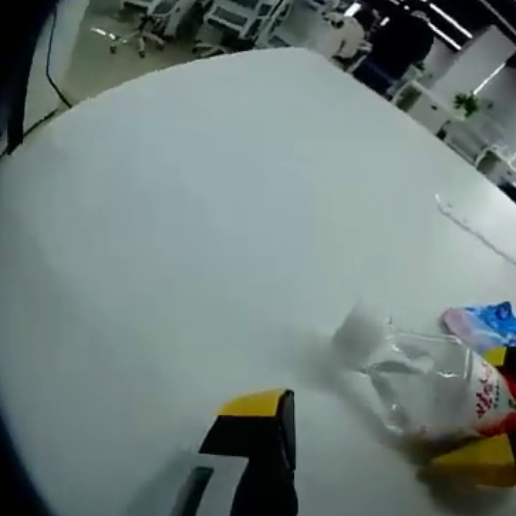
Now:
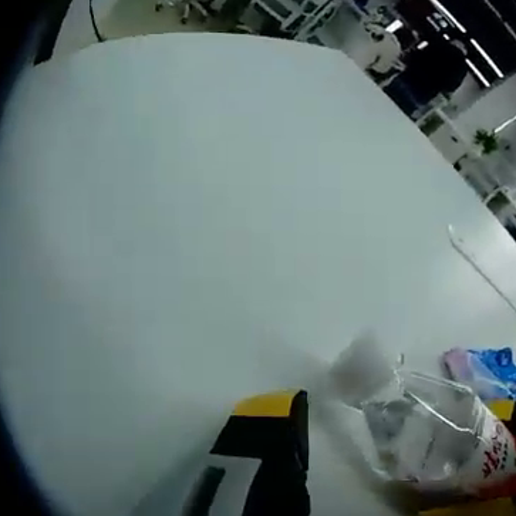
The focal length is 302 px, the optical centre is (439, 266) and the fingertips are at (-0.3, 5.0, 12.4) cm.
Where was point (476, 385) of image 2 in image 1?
[474, 339]
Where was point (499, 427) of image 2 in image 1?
[489, 370]
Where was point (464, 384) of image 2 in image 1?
[455, 336]
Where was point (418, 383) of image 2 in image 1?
[412, 341]
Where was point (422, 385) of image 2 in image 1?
[416, 343]
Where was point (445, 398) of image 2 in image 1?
[438, 352]
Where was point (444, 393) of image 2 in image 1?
[436, 347]
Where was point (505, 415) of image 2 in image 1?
[498, 361]
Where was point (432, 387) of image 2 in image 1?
[426, 343]
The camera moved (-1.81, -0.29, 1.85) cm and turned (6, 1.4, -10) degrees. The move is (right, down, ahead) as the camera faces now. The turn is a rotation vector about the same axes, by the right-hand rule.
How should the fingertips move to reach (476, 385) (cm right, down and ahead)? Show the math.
Match in image 1: (474, 339)
Lens distortion: too large to triangulate
Estimated depth ~ 21.8 cm
Right of the camera ~ 2.9 cm
Down from the camera ~ 9.2 cm
Offset = (right, down, depth) - fingertips = (2.9, 9.2, 21.8) - (-0.3, 5.0, 12.4) = (3.2, 4.2, 9.4) cm
Is that point where the fingertips would close? no
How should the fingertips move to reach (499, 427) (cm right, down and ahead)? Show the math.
Match in image 1: (489, 370)
Lens distortion: too large to triangulate
Estimated depth ~ 13.4 cm
Right of the camera ~ 3.0 cm
Down from the camera ~ 8.1 cm
Offset = (right, down, depth) - fingertips = (3.0, 8.1, 13.4) - (-0.3, 5.0, 12.4) = (3.3, 3.1, 1.0) cm
Is that point where the fingertips would close? no
